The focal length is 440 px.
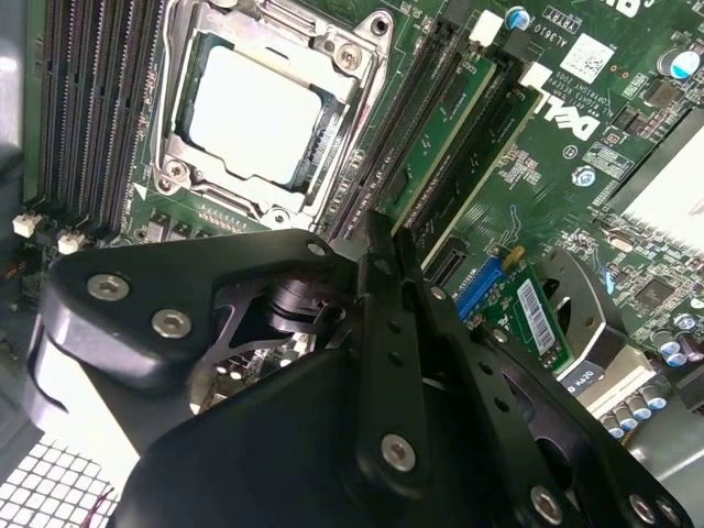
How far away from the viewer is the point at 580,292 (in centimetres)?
13.6

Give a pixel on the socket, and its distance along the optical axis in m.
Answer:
(257, 117), 0.161 m

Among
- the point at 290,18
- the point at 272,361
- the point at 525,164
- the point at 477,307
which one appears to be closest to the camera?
the point at 290,18

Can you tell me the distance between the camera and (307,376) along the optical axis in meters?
0.082

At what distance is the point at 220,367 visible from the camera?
23.3 cm

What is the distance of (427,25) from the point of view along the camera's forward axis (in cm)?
14.5

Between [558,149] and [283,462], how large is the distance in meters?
0.149

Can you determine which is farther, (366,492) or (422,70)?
(422,70)

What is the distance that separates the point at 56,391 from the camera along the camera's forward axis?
75 mm

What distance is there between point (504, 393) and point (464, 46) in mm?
112

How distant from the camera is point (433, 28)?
14.5cm

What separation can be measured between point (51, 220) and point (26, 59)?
65 millimetres

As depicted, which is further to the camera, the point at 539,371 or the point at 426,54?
the point at 426,54

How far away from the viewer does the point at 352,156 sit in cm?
17.0

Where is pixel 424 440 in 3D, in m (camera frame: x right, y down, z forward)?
(0.012, 0.029, 0.069)

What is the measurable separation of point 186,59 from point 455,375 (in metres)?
0.141

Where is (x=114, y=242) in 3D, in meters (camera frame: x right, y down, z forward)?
(-0.111, -0.009, 0.205)

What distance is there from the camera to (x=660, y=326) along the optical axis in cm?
19.7
